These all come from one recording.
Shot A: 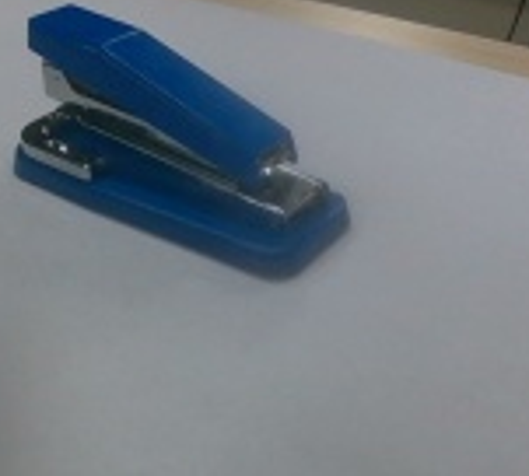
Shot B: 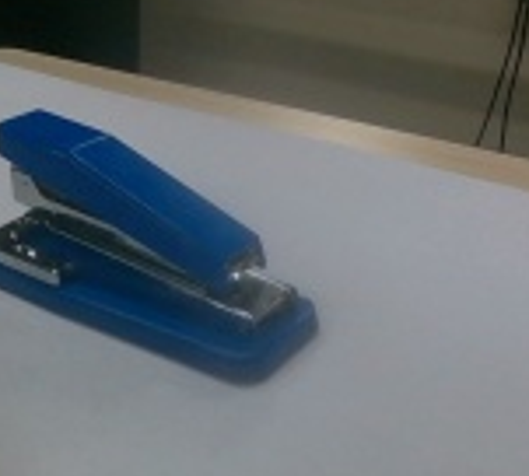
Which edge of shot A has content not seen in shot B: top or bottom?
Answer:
Bottom
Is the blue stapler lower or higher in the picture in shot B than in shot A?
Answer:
Lower
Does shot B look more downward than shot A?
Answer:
No
